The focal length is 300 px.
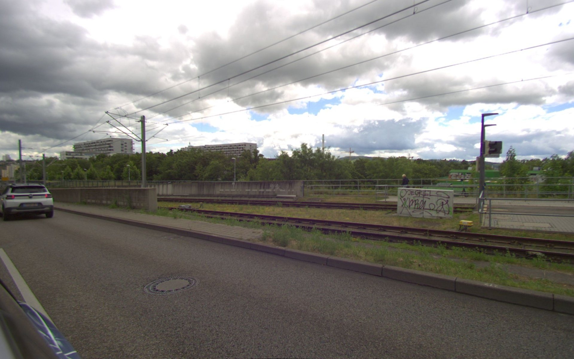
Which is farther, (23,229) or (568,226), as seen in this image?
(23,229)

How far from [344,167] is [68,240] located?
29.8m

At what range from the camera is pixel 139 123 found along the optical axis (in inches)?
1067

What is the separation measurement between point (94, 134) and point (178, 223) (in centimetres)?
1847

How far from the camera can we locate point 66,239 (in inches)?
324

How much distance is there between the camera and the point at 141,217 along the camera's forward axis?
1194 centimetres

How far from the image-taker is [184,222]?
32.9 feet

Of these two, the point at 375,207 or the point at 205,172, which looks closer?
the point at 375,207

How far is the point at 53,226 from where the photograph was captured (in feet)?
36.1

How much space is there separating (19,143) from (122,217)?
36.7 meters

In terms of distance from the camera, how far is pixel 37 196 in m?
12.4

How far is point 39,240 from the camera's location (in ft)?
26.5

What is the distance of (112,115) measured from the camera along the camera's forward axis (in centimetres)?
2443

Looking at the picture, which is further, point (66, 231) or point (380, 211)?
point (380, 211)

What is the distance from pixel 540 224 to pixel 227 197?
2180 centimetres

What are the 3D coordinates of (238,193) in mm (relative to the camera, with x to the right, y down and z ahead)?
(-4021, 1343, 27081)

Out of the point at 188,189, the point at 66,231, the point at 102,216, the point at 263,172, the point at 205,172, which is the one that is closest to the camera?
the point at 66,231

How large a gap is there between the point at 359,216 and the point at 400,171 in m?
17.3

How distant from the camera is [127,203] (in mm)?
14934

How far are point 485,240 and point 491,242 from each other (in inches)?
16.9

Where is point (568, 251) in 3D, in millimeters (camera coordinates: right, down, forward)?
(7032, 1750, 7338)

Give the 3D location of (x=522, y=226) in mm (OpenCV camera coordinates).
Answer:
(7643, 1479, 9510)

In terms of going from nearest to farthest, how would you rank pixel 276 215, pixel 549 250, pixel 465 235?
1. pixel 549 250
2. pixel 465 235
3. pixel 276 215
